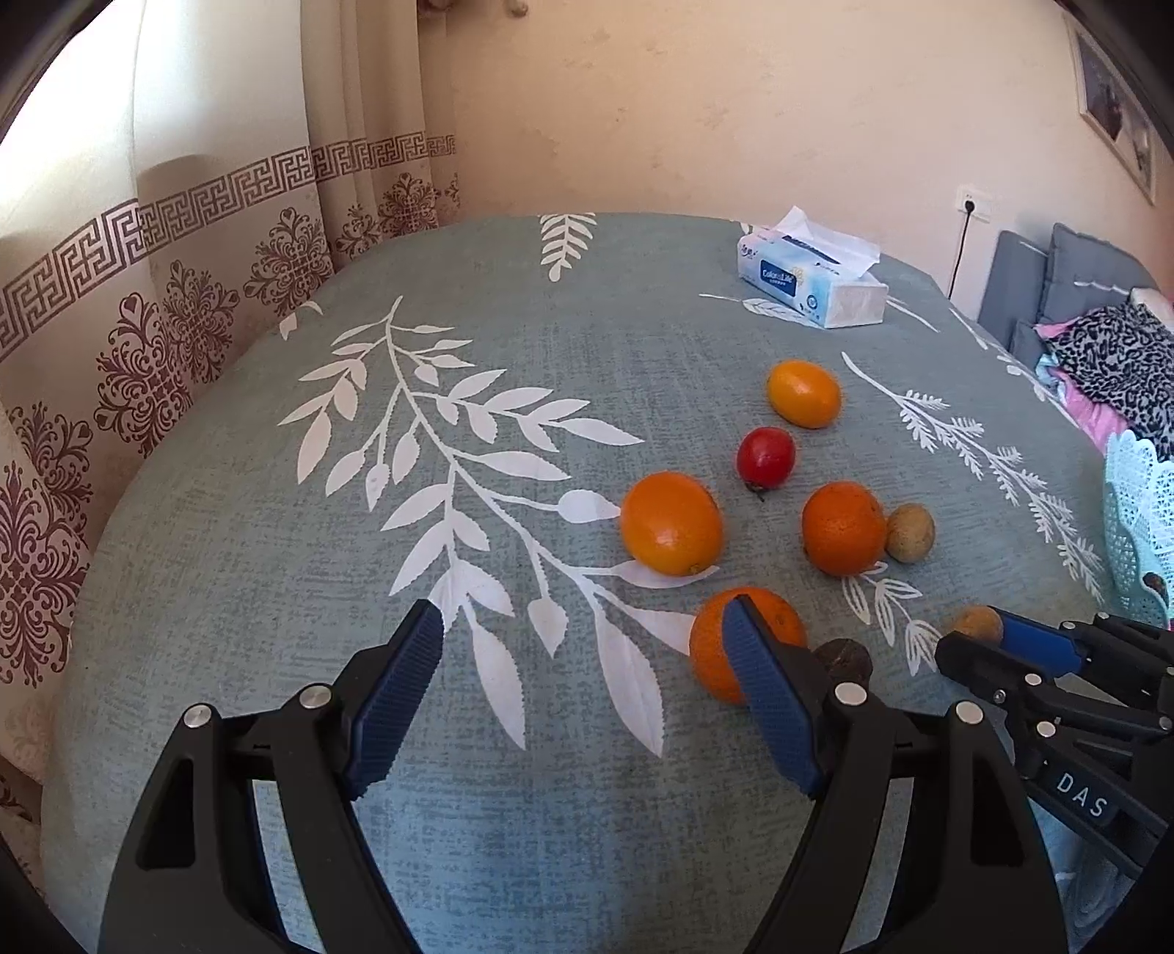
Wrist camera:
Input: Which is shorter in length in real life, the red tomato @ column 764, row 461 or the tissue pack? Format: JSON
Output: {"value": "red tomato"}
Input: I'm curious, is the largest orange @ column 670, row 521 narrower than 1.8 centimetres? Format: JSON
Output: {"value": false}
Input: Would a robot that picked up the tissue pack and carried it to the largest orange @ column 670, row 521 need to move it farther from the camera or closer to the camera? Format: JSON
Output: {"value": "closer"}
Input: If the robot picked up the tissue pack and carried it to the red tomato @ column 764, row 461, would that object end up farther from the camera or closer to it than where it started? Format: JSON
Output: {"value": "closer"}
Input: From the tissue pack, which vertical direction in the image leads to the largest orange @ column 670, row 521? Say up or down. Format: JSON
Output: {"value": "down"}
Input: Camera stays still; the tissue pack moves. Right or left to be horizontally centred? Format: JSON
Output: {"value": "left"}
